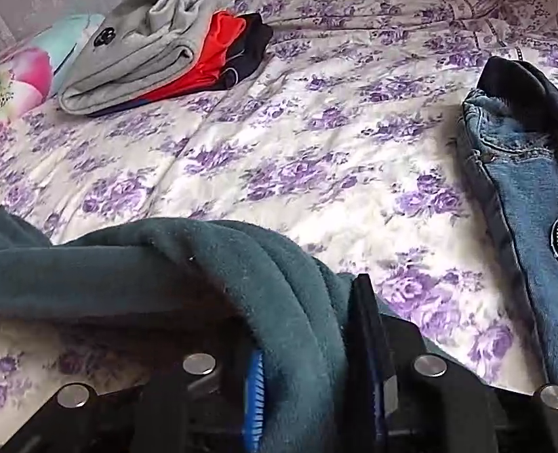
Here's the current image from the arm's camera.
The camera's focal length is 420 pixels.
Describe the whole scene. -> A dark green piece of fabric is held up by a dark gripper over a white sheet with purple flowers. Folded grey, red and black clothes are stacked at the back, and blue denim lies on the right. A colourful item with pink on it is at the left edge.
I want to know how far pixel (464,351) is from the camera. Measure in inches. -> From where the picture was taken, pixel (464,351) is about 6.3 inches away.
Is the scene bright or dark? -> Bright
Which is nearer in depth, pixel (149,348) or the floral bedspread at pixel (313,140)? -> Checking pixel (149,348) against the floral bedspread at pixel (313,140), the one with less depth is pixel (149,348).
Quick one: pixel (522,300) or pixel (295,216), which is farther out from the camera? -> From the camera's viewpoint, the farther of pixel (295,216) and pixel (522,300) is pixel (295,216).
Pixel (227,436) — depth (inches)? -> Pixel (227,436) has a depth from the camera of 2.8 inches.
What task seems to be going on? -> Handling or folding clothes
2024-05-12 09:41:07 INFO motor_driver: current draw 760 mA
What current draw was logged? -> 760 mA
